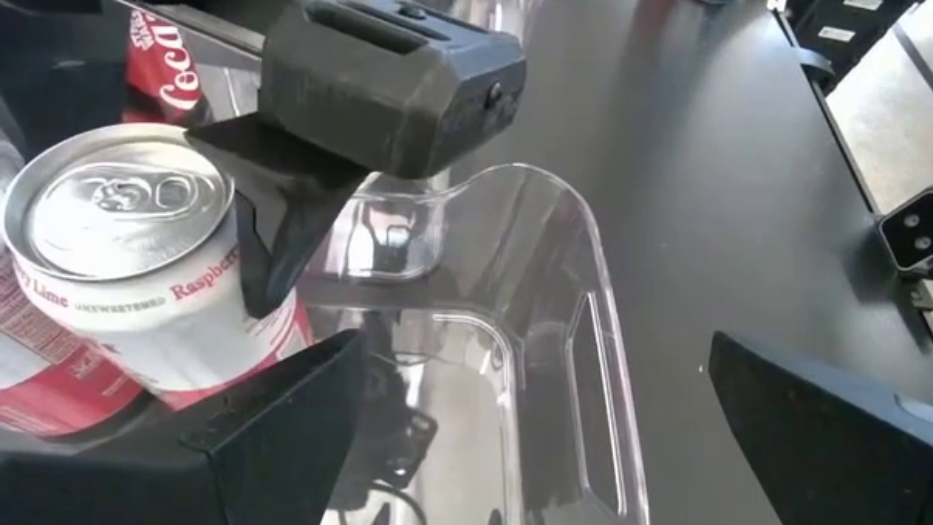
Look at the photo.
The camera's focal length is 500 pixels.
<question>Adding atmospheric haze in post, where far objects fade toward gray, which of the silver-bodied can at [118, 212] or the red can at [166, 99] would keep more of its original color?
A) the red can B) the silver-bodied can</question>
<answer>B</answer>
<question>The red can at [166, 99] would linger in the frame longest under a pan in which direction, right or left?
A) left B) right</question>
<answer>A</answer>
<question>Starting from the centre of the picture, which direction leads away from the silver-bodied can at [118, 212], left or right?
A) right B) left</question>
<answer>A</answer>
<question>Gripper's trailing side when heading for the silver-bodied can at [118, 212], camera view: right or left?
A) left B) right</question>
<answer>B</answer>
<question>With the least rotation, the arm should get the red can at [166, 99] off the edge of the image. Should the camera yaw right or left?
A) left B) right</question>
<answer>B</answer>
